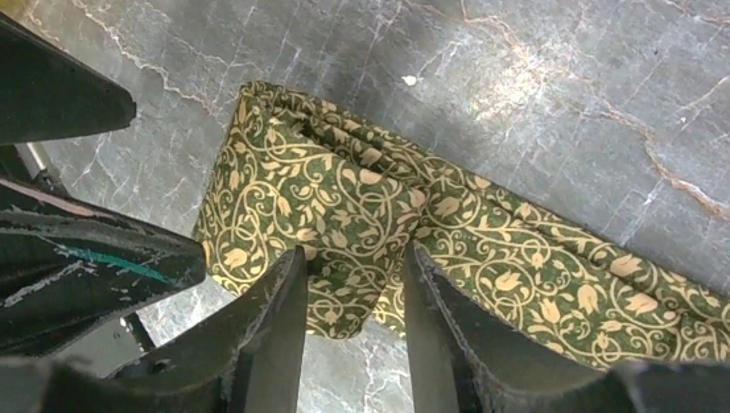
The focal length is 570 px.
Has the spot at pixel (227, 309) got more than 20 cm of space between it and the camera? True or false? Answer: false
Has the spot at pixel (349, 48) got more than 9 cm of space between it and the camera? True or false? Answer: true
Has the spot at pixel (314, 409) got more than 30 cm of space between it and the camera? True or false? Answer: false
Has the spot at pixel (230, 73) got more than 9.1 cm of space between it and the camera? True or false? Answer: true
